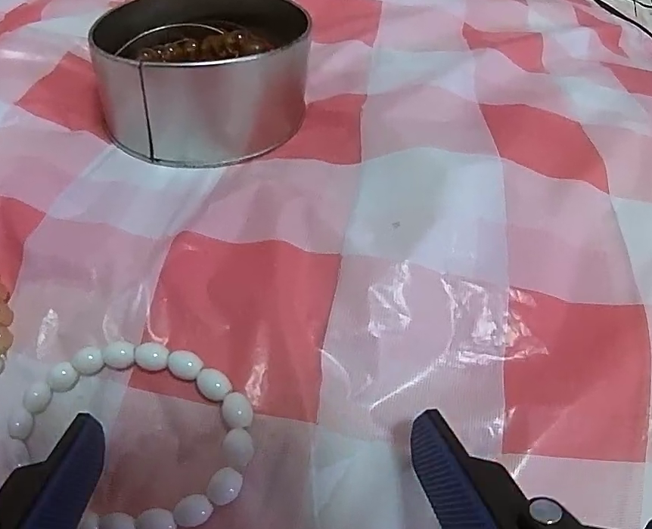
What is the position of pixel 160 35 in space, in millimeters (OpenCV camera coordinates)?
(-80, -120, 208)

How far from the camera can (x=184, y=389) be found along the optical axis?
120mm

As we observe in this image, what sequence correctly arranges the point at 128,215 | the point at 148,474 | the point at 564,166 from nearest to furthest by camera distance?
the point at 148,474, the point at 128,215, the point at 564,166

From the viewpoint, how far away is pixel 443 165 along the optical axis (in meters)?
0.171

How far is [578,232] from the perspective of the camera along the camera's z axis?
159 mm

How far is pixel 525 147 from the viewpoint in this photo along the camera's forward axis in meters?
0.184

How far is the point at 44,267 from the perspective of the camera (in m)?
0.137

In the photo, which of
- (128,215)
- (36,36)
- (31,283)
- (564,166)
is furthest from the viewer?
(36,36)

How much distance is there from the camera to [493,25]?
0.276m

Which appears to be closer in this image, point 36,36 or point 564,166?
point 564,166

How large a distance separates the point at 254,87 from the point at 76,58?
0.119 m

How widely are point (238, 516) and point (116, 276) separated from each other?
8.4 cm

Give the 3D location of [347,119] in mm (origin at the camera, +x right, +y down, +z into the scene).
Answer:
(11, -64, 201)

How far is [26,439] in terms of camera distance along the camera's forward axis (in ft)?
0.348

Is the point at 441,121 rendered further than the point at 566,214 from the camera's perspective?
Yes

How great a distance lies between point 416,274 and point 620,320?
77mm

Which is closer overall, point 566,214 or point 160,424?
point 160,424

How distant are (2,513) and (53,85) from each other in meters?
0.206

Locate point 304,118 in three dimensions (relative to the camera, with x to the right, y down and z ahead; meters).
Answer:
(-0.009, -0.067, 0.206)

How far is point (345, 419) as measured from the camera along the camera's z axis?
120 millimetres

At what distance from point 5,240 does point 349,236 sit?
12.2 cm

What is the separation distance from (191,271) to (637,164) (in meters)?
0.208

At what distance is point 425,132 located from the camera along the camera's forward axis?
0.613 ft
